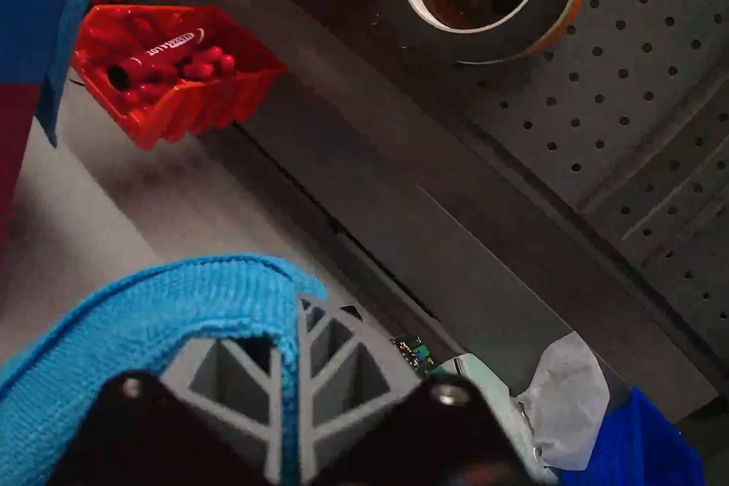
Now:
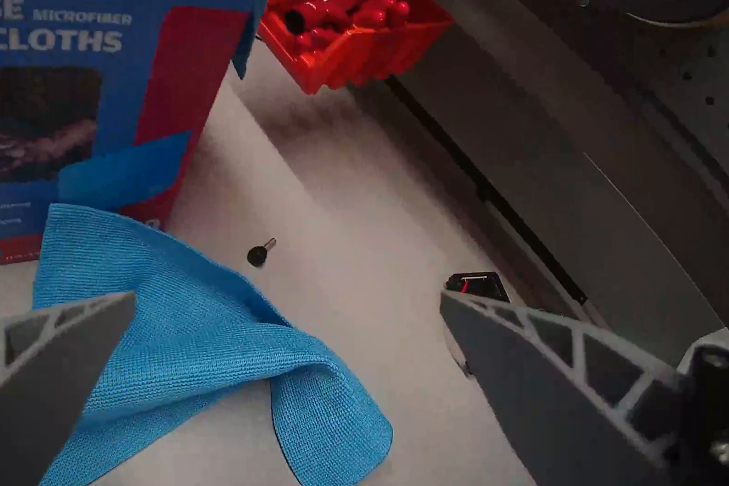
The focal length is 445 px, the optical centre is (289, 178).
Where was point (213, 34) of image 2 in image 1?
[2, 108]
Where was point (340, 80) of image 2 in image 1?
[177, 133]
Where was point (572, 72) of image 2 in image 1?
[400, 109]
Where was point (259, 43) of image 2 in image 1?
[96, 95]
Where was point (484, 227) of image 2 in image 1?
[339, 260]
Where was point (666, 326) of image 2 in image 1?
[516, 336]
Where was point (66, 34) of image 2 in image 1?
out of view
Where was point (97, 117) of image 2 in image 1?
out of view
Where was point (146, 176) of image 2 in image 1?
out of view
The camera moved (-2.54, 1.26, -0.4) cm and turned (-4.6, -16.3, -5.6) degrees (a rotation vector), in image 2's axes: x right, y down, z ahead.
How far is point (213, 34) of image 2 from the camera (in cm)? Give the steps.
Same point in image 1: (2, 108)
Lens distortion: too large to triangulate
Depth ≈ 19.0 cm
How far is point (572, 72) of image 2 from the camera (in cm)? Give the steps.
Same point in image 1: (400, 109)
Lens distortion: too large to triangulate
Depth ≈ 36.4 cm
